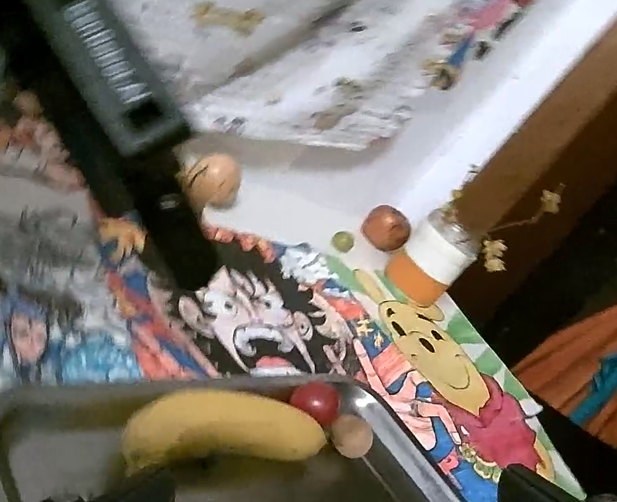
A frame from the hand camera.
Tell me the distance from the viewpoint to pixel (562, 43). In mm, please. Leave out the unit.
Answer:
677
What depth does the camera see pixel (586, 197) at in mm? Leave out the unit.
Answer:
781
Quick one: depth of pixel (30, 327) in mm? Leave out the unit.
Answer:
247
I need to know if pixel (418, 501) is closer than 200 mm to the camera.
Answer:
No
Estimate depth: pixel (324, 191). In mm, please. Leave out the unit.
Answer:
727
Given pixel (3, 493) and pixel (178, 467), return the one farther from the camera.
Answer:
pixel (178, 467)
How far from pixel (3, 493) is pixel (178, 467) in mm? Leave out the unit.
Answer:
97
